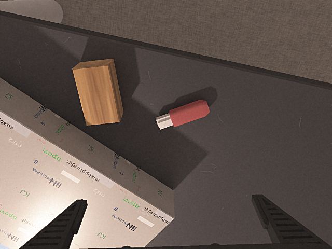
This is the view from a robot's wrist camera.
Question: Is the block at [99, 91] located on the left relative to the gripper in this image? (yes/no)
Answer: Yes.

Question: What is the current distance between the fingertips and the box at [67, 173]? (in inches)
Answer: 5.7 in.

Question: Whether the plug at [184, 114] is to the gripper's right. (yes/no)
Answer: Yes.

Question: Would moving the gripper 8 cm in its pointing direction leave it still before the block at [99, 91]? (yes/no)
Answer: Yes.

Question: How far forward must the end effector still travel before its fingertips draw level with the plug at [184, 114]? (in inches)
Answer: 5.2 in.

